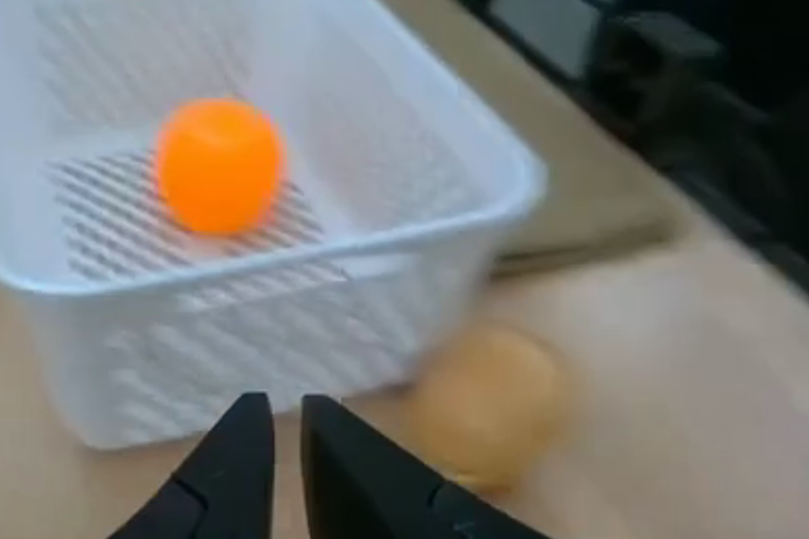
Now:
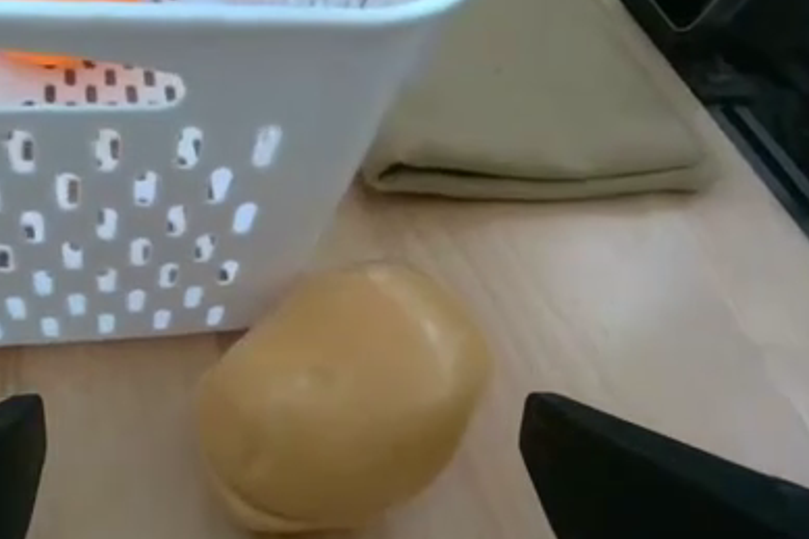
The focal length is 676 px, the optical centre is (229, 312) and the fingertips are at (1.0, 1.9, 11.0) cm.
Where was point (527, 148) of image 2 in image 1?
[548, 231]
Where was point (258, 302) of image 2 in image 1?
[419, 367]
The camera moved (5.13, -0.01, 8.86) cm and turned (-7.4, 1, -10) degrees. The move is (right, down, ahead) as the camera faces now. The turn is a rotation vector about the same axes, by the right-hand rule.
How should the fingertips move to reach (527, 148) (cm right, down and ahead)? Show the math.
Same point in image 1: (548, 231)
Lens distortion: small
Without the rotation = (548, 231) rotated by (7.4, -1, 10) degrees = (556, 199)
Disparity in y = 199 - 148 = 51 px
Pixels from centre = 199 - 312 = -113 px
Depth = (focal length × move down - pixels from centre × move ahead) / disparity = (676 × (-0.01) - (-113) × 8.86) / 51 = (-6.76 - (-1001.18)) / 51 = 994.42 / 51 = 19.5 cm
Right of the camera = (x - centre x) × depth / focal length = (527 - 229) × 19.5 / 676 = 8.6 cm
Down from the camera = (y - centre y) × depth / focal length = (148 - 312) × 19.5 / 676 = -4.7 cm
From the fingertips = (right, down, depth) - fingertips = (8.6, -4.7, 19.5) - (1.0, 1.9, 11.0) = (7.6, -6.6, 8.5) cm
Between the fingers? no
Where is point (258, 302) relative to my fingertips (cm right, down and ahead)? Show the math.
Same point in image 1: (419, 367)
Lens distortion: small
Without the rotation = (419, 367) rotated by (7.4, -1, 10) degrees = (401, 311)
Disparity in x = 401 - 258 = 143 px
Pixels from centre = 401 - 229 = 172 px
Depth = (focal length × move right - pixels from centre × move ahead) / disparity = (676 × 5.13 - 172 × 8.86) / 143 = (3467.88 - 1523.92) / 143 = 1943.96 / 143 = 13.6 cm
Right of the camera = (x - centre x) × depth / focal length = (258 - 229) × 13.6 / 676 = 0.6 cm
Down from the camera = (y - centre y) × depth / focal length = (302 - 312) × 13.6 / 676 = -0.2 cm
From the fingertips = (right, down, depth) - fingertips = (0.6, -0.2, 13.6) - (1.0, 1.9, 11.0) = (-0.4, -2.1, 2.6) cm
Between the fingers? no
